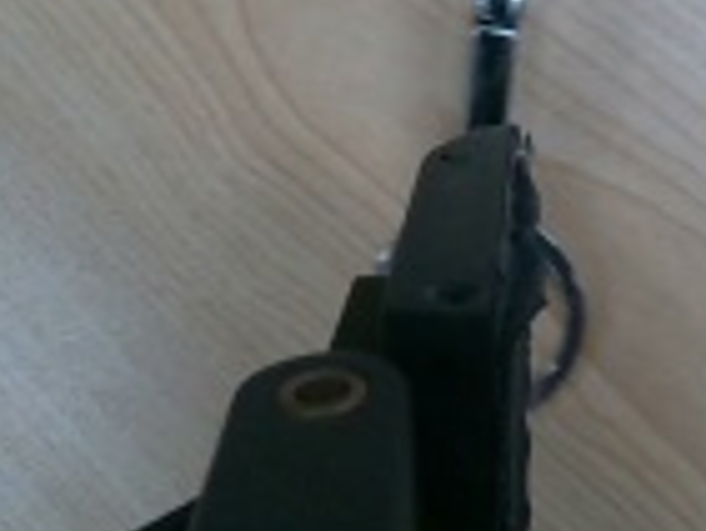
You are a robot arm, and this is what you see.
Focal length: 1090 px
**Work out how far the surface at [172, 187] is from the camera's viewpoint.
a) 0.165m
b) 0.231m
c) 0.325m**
a

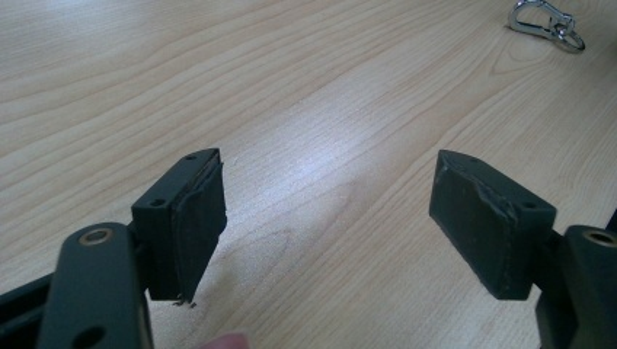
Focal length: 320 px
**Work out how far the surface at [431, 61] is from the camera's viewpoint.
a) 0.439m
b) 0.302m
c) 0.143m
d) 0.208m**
d

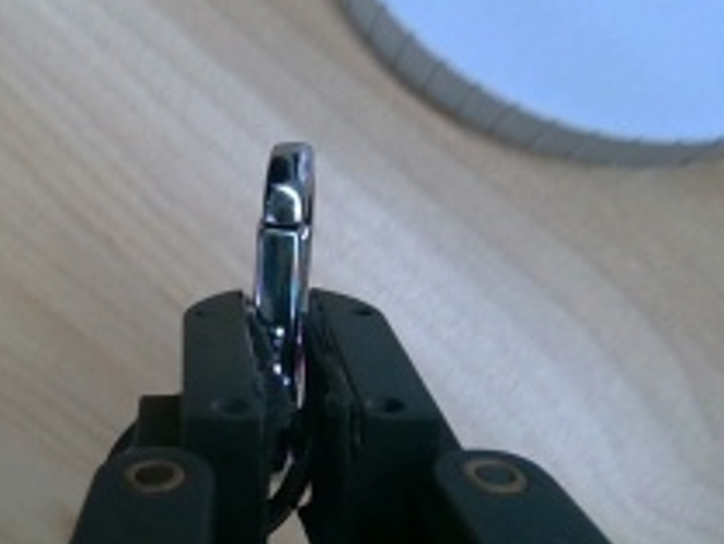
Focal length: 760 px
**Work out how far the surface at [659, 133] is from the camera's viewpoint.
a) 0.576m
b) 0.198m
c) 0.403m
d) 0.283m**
b

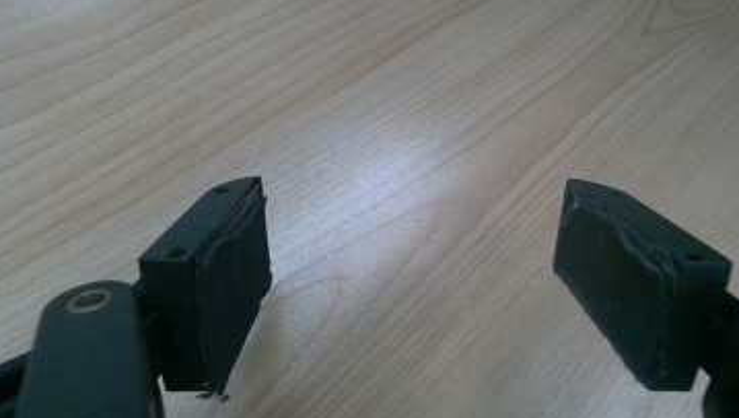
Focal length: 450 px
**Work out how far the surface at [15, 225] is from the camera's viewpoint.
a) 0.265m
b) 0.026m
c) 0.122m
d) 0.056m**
c

